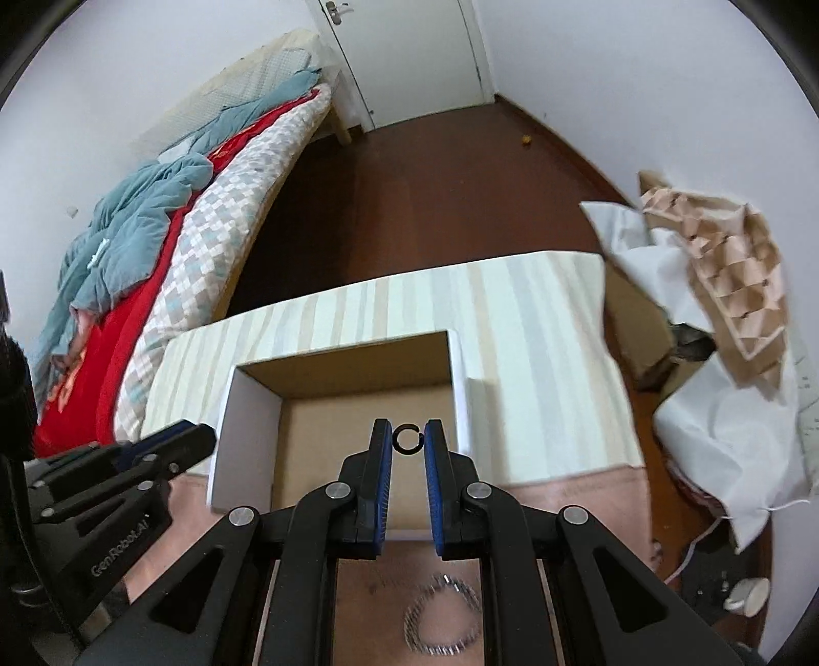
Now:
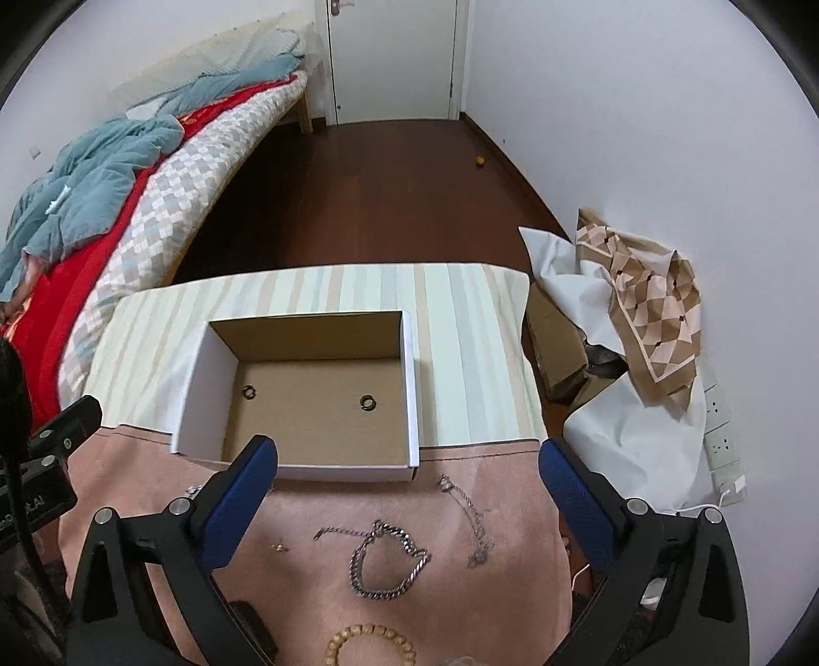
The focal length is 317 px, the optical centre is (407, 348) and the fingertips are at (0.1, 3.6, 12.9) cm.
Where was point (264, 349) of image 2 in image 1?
[305, 385]
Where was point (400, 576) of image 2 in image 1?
[462, 630]
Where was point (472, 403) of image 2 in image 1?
[548, 421]
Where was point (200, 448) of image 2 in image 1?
[246, 497]
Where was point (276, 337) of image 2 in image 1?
[315, 372]
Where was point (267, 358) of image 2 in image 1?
[311, 394]
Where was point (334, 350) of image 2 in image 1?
[379, 380]
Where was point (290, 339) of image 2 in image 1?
[331, 373]
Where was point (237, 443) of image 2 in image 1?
[285, 490]
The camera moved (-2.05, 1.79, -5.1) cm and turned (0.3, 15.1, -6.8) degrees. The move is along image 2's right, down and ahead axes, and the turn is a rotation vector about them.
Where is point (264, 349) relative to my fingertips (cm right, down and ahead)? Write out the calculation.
In image 1: (305, 385)
Lens distortion: too large to triangulate
Depth ≈ 27.9 cm
Right of the camera ≈ -13.6 cm
Down from the camera ≈ 0.1 cm
Offset = (right, down, depth) − fingertips = (-13.6, 0.1, 27.9) − (0.1, 3.6, 12.9) = (-13.7, -3.5, 15.0) cm
If I closed now, would that point be between the fingertips? no
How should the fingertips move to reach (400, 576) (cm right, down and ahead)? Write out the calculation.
In image 1: (462, 630)
Lens distortion: too large to triangulate
Depth ≈ 20.2 cm
Right of the camera ≈ -0.5 cm
Down from the camera ≈ 18.0 cm
Offset = (right, down, depth) − fingertips = (-0.5, 18.0, 20.2) − (0.1, 3.6, 12.9) = (-0.6, 14.4, 7.3) cm
If I closed now, would that point be between the fingertips? no
